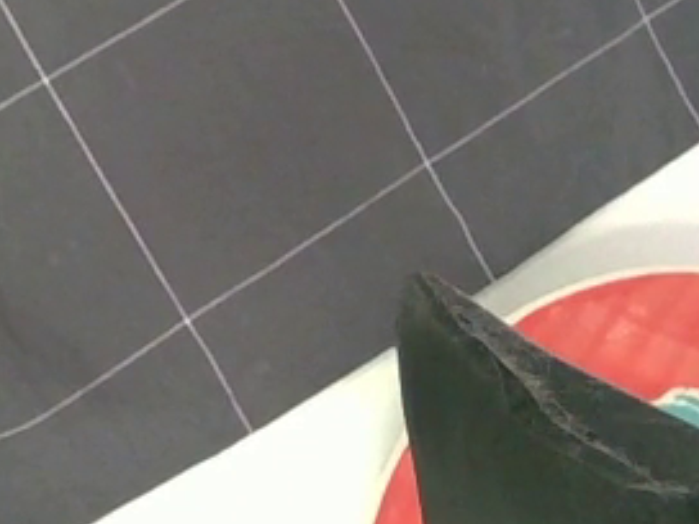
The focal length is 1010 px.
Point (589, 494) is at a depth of 8.4 centimetres.
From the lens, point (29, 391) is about 30.1 centimetres away.
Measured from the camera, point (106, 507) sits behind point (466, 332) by 19.1 centimetres.
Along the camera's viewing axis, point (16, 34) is 29.0 centimetres out.
